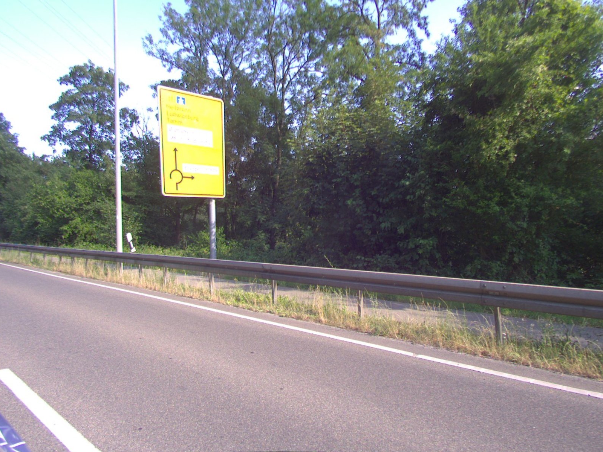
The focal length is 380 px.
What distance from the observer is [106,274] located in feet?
38.2

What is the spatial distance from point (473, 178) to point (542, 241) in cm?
202

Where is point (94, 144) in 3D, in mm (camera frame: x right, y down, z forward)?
(-17789, -6814, 31485)

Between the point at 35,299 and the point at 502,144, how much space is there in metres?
10.1

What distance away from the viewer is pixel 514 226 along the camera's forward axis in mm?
7937

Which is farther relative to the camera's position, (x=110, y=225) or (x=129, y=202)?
(x=129, y=202)

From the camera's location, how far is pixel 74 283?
10608 millimetres

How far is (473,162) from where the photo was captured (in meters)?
8.15

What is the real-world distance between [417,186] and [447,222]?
1198mm

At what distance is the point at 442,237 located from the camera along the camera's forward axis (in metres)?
9.24

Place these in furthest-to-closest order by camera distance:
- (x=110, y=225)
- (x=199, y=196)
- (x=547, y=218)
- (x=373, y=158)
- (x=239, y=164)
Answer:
(x=110, y=225) → (x=239, y=164) → (x=199, y=196) → (x=373, y=158) → (x=547, y=218)

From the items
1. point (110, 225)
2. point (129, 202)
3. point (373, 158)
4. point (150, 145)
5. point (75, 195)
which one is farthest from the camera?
point (150, 145)

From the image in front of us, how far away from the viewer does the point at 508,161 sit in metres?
7.28

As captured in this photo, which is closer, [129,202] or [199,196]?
[199,196]

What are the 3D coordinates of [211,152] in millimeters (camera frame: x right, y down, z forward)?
(-3097, -2448, 12714)

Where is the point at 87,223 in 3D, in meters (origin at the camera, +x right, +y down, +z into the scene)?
(-14.76, -0.18, 25.23)

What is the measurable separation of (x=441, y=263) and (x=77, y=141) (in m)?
33.2

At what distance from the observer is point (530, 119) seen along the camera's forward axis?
6946 mm

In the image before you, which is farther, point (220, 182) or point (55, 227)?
point (55, 227)

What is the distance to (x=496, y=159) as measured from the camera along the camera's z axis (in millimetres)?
7870

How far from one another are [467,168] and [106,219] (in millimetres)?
21482

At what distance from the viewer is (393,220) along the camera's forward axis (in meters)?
10.5

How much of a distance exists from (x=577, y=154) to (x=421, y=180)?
3.03 meters
